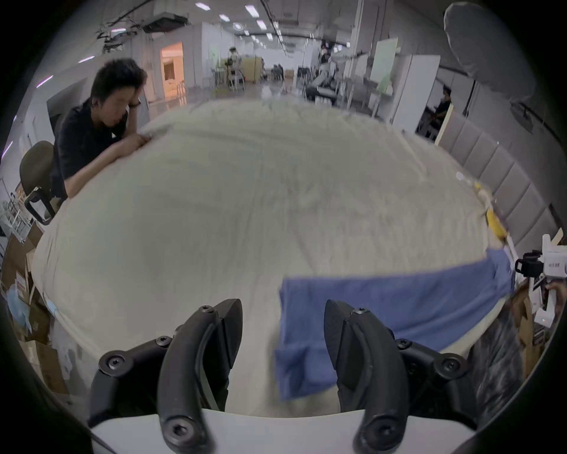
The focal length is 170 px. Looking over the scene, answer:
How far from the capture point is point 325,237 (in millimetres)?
225

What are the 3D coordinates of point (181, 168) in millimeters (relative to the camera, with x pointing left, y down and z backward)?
(219, -128, -304)

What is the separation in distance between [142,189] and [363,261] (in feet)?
1.365

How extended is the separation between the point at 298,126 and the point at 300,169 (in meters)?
0.284

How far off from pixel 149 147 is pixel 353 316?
0.636 m

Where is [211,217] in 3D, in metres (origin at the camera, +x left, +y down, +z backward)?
(0.104, -0.014, -0.228)

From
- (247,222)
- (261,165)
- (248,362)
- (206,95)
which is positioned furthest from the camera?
(206,95)

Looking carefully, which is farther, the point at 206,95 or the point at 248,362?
the point at 206,95

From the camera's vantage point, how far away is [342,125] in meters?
0.574

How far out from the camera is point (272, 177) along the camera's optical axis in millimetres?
296

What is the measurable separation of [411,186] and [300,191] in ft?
1.039

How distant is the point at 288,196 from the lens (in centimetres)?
26.7

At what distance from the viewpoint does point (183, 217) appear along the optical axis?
0.224 metres

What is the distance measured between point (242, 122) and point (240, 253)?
1.644 ft

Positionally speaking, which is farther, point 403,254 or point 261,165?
point 261,165

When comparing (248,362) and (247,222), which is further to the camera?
(247,222)

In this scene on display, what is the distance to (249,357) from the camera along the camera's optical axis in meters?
0.133

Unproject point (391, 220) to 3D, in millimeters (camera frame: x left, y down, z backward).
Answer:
(-192, -12, -260)

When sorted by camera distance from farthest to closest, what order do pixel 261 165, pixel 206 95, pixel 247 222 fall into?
1. pixel 206 95
2. pixel 261 165
3. pixel 247 222

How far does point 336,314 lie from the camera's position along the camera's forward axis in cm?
8.1

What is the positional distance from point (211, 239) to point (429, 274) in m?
0.324

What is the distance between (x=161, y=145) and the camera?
38.6 cm

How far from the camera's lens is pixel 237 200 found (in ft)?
0.828
